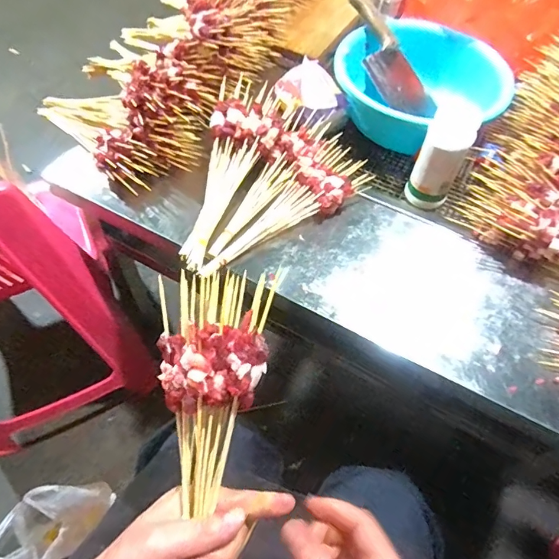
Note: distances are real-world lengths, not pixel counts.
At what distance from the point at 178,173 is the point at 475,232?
0.467 meters

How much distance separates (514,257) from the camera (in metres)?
0.646

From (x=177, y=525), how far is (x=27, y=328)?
1.047 meters

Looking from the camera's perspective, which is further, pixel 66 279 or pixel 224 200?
pixel 66 279

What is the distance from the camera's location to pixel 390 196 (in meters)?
0.726

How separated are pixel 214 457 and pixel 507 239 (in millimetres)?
516

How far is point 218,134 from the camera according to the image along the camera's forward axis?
0.648 meters

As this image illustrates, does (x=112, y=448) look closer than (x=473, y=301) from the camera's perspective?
No

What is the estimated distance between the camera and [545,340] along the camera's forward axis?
1.898ft

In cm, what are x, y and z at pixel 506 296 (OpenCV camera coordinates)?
(31.4, 2.3, 61.4)

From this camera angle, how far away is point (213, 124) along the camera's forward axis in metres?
0.654

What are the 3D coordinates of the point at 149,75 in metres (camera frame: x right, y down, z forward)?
(-0.184, -0.288, 0.629)

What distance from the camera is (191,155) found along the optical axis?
70.9 centimetres

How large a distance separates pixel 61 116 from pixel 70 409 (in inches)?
23.50

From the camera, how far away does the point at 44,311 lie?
119.5 cm

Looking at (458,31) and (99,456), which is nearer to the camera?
(458,31)

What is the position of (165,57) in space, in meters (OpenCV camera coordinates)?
(-0.179, -0.347, 0.696)

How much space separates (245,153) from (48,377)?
905mm

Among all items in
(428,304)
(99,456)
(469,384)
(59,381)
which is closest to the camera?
(469,384)

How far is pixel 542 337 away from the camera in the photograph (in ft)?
1.906

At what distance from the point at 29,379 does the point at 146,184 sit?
796mm

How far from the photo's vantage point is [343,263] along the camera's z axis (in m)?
0.637

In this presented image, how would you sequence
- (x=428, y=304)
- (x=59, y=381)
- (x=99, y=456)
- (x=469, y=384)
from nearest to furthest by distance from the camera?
(x=469, y=384)
(x=428, y=304)
(x=99, y=456)
(x=59, y=381)
